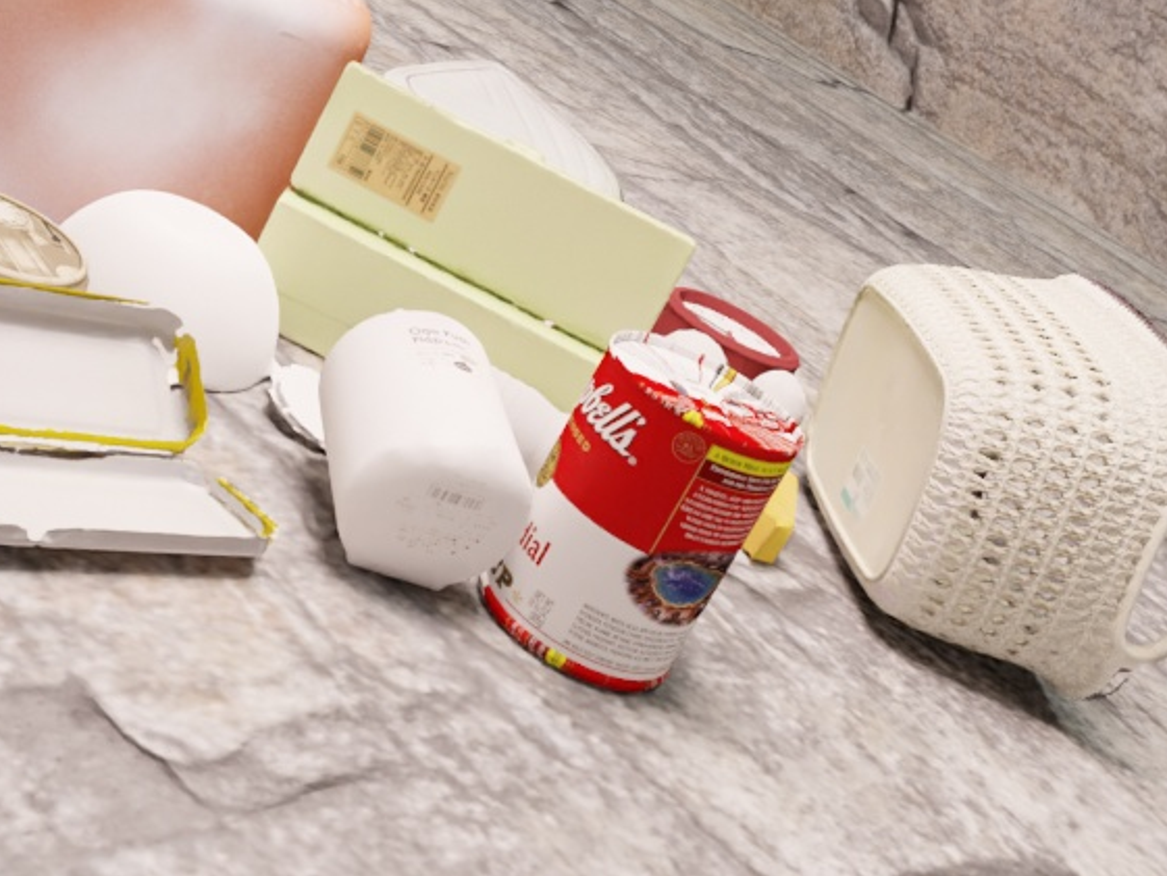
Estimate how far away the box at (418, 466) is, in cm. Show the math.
Edge pixels: (356, 325), (474, 581)
Physical size ≈ 11.7 cm
Apparent size = √((474 - 356)² + (581 - 325)²) = 282 px
Focal length ≈ 1910 px
Depth = focal length × physical size / apparent size = 1910 × 11.7 / 282 = 79.2 cm
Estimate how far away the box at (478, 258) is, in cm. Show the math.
Edge pixels: (304, 148), (647, 327)
Physical size ≈ 18.3 cm
Apparent size = √((647 - 304)² + (327 - 148)²) = 387 px
Depth = focal length × physical size / apparent size = 1910 × 18.3 / 387 = 90.3 cm
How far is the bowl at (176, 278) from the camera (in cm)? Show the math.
Edge pixels: (84, 205), (274, 365)
Physical size ≈ 11.1 cm
Apparent size = √((274 - 84)² + (365 - 205)²) = 248 px
Depth = focal length × physical size / apparent size = 1910 × 11.1 / 248 = 85.5 cm
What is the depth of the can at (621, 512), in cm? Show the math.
Edge pixels: (714, 344), (537, 658)
Physical size ≈ 14.4 cm
Apparent size = √((714 - 537)² + (658 - 344)²) = 360 px
Depth = focal length × physical size / apparent size = 1910 × 14.4 / 360 = 76.4 cm
